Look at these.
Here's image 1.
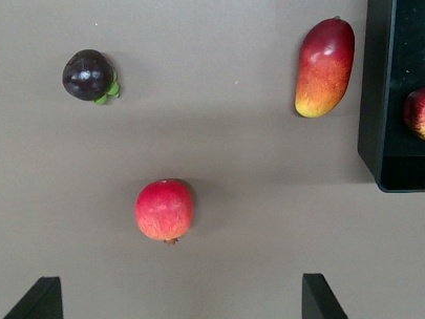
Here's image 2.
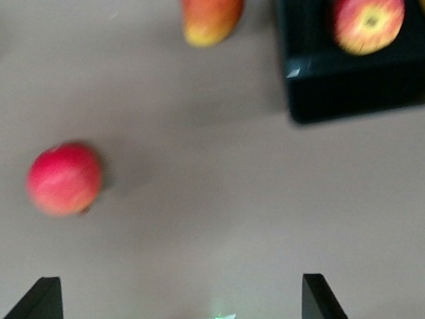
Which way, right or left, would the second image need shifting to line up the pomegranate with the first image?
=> Right
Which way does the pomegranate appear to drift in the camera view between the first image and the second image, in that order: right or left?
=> Left
